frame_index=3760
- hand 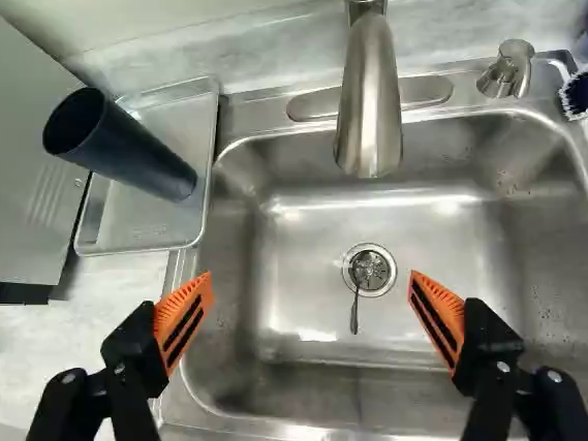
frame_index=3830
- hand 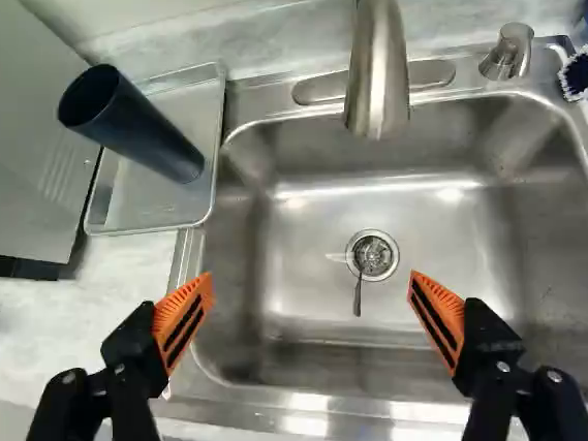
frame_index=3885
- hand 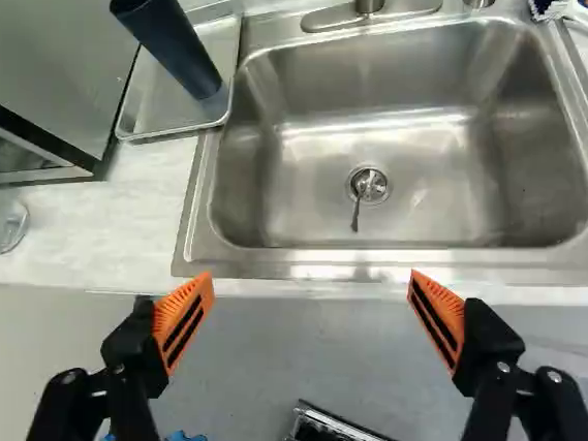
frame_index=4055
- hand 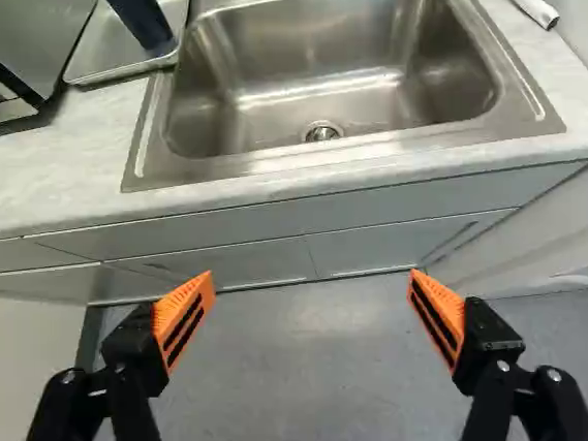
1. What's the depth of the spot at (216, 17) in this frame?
20.0 inches
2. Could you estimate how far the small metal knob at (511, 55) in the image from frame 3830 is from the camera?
12.6 inches
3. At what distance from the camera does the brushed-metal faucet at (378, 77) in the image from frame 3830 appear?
6.8 inches
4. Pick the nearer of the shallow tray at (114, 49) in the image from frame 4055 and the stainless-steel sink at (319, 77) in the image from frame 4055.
The shallow tray
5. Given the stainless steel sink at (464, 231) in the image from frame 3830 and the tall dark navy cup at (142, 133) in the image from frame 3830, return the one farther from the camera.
The stainless steel sink
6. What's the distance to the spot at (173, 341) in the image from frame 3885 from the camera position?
5.3 inches
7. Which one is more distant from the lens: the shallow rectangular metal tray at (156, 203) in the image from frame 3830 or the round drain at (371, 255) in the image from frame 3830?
The round drain
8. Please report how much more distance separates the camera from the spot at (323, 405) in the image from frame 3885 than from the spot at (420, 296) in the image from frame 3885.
31.6 inches
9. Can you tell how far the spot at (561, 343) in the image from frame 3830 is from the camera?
11.5 inches
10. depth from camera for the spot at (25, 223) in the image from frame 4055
14.4 inches
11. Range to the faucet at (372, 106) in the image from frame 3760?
6.4 inches
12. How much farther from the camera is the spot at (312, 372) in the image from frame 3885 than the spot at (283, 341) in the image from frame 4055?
6.5 inches
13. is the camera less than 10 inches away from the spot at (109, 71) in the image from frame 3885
No
